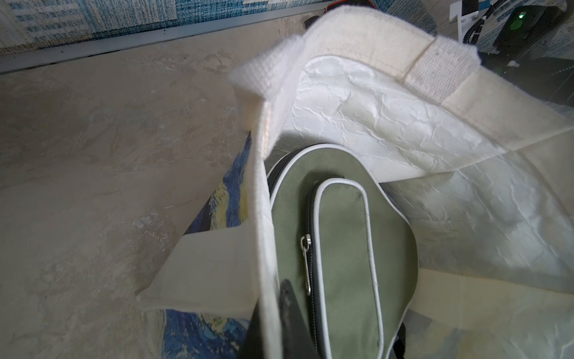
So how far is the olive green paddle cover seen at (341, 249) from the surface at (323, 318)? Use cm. around 5.5 centimeters
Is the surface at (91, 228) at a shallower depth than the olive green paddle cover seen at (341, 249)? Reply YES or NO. NO
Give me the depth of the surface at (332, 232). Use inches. around 7.2 inches
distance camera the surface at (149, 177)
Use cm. around 26.9 centimeters
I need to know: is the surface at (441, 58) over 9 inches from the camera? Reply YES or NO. NO
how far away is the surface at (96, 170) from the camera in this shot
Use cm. around 24.9 centimeters
